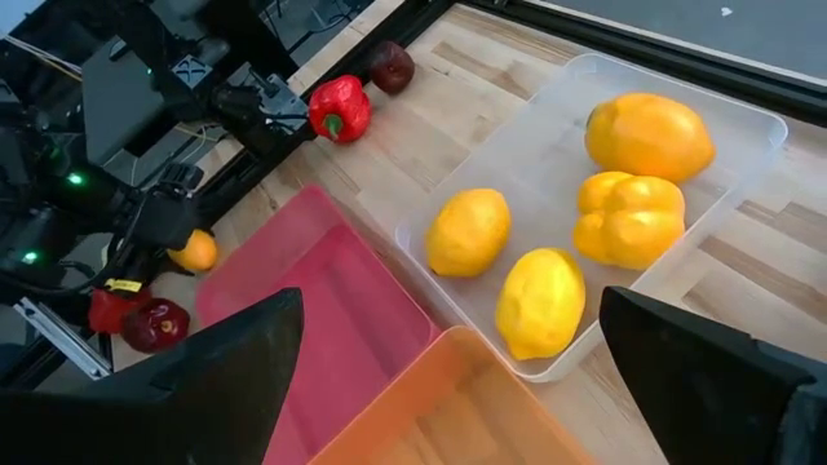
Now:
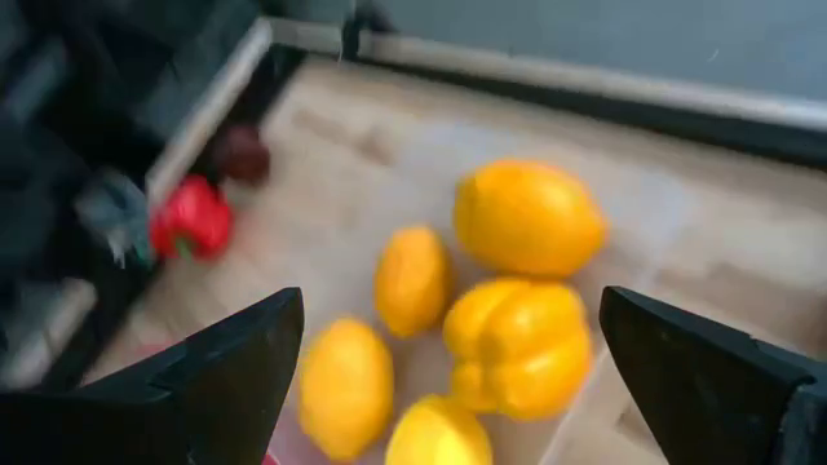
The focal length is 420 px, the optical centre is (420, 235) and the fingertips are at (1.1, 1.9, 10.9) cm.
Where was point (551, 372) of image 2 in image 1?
[658, 225]
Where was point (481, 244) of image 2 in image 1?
[609, 150]
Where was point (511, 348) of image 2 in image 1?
[632, 203]
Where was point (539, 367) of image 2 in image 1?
[651, 219]
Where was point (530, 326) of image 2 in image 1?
[649, 193]
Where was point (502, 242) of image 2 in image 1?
[630, 147]
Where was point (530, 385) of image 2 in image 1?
[642, 229]
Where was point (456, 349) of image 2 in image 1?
[584, 201]
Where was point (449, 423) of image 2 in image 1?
[563, 260]
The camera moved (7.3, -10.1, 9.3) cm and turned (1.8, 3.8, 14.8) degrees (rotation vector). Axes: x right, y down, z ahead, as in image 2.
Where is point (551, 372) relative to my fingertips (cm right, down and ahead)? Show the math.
In image 1: (658, 225)
Lens distortion: small
With the camera's turn undone = (658, 225) rotated by (-1.8, -3.8, -14.8) degrees = (614, 183)
Parallax in y = 183 - 372 = -189 px
Pixels from centre = 183 - 235 = -52 px
Depth = (focal length × move down - pixels from centre × move ahead) / parallax = (420 × (-10.1) - (-52) × 9.3) / (-189) = (-4242 - (-483.6)) / (-189) = -3758.4 / (-189) = 19.9 cm
Right of the camera = (x - centre x) × depth / focal length = (551 - 420) × 19.9 / 420 = 6.2 cm
Down from the camera = (y - centre y) × depth / focal length = (372 - 235) × 19.9 / 420 = 6.5 cm
Offset = (right, down, depth) - fingertips = (6.2, 6.5, 19.9) - (1.1, 1.9, 10.9) = (5.1, 4.6, 9.0) cm
Between the fingers? no
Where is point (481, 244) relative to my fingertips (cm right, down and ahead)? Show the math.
In image 1: (609, 150)
Lens distortion: small
With the camera's turn undone = (609, 150) rotated by (-1.8, -3.8, -14.8) degrees = (550, 125)
Parallax in y = 125 - 244 = -119 px
Pixels from centre = 125 - 235 = -110 px
Depth = (focal length × move down - pixels from centre × move ahead) / parallax = (420 × (-10.1) - (-110) × 9.3) / (-119) = (-4242 - (-1023)) / (-119) = -3219 / (-119) = 27.1 cm
Right of the camera = (x - centre x) × depth / focal length = (481 - 420) × 27.1 / 420 = 3.9 cm
Down from the camera = (y - centre y) × depth / focal length = (244 - 235) × 27.1 / 420 = 0.6 cm
Offset = (right, down, depth) - fingertips = (3.9, 0.6, 27.1) - (1.1, 1.9, 10.9) = (2.8, -1.3, 16.2) cm
Between the fingers? no
